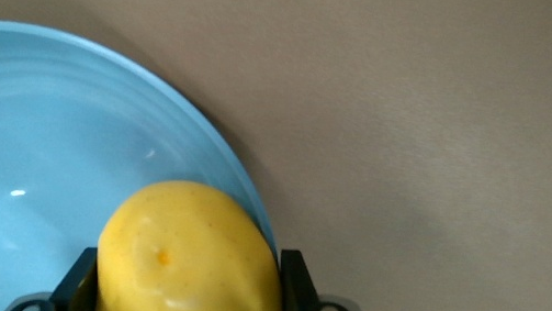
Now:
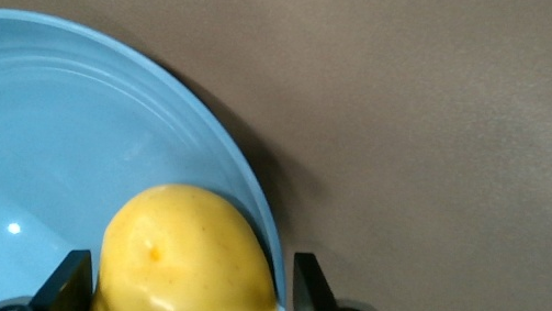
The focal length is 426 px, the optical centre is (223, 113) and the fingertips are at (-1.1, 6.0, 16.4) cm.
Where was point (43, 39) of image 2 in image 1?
[38, 46]
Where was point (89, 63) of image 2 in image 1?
[86, 72]
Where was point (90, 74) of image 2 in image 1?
[87, 82]
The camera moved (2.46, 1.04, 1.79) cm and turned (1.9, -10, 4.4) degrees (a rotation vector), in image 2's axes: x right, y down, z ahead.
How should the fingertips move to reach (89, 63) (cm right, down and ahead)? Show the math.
Same point in image 1: (86, 72)
Lens distortion: small
With the camera's turn undone = (86, 72) rotated by (-1.9, 10, -4.4) degrees = (163, 95)
Parallax in x = 163 - 89 = 74 px
Pixels from centre = 163 - 223 = -60 px
Depth = (focal length · move right - pixels from centre · move ahead) / parallax = (426 · 2.46 - (-60) · 1.79) / 74 = (1047.96 - (-107.4)) / 74 = 1155.36 / 74 = 15.6 cm
Right of the camera = (x - centre x) · depth / focal length = (89 - 223) · 15.6 / 426 = -4.9 cm
Down from the camera = (y - centre y) · depth / focal length = (63 - 113) · 15.6 / 426 = -1.8 cm
From the fingertips = (right, down, depth) - fingertips = (-4.9, -1.8, 15.6) - (-1.1, 6.0, 16.4) = (-3.8, -7.8, -0.8) cm
Is that point where the fingertips would close? no
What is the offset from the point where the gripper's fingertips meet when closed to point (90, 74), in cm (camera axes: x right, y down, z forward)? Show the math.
Same point in image 1: (87, 82)
Lens distortion: small
With the camera's turn undone = (87, 82) rotated by (-1.9, 10, -4.4) degrees = (164, 104)
Parallax in x = 164 - 90 = 74 px
Pixels from centre = 164 - 223 = -59 px
Depth = (focal length · move right - pixels from centre · move ahead) / parallax = (426 · 2.46 - (-59) · 1.79) / 74 = (1047.96 - (-105.61)) / 74 = 1153.57 / 74 = 15.6 cm
Right of the camera = (x - centre x) · depth / focal length = (90 - 223) · 15.6 / 426 = -4.9 cm
Down from the camera = (y - centre y) · depth / focal length = (74 - 113) · 15.6 / 426 = -1.4 cm
From the fingertips = (right, down, depth) - fingertips = (-4.9, -1.4, 15.6) - (-1.1, 6.0, 16.4) = (-3.8, -7.4, -0.8) cm
Is that point where the fingertips would close? no
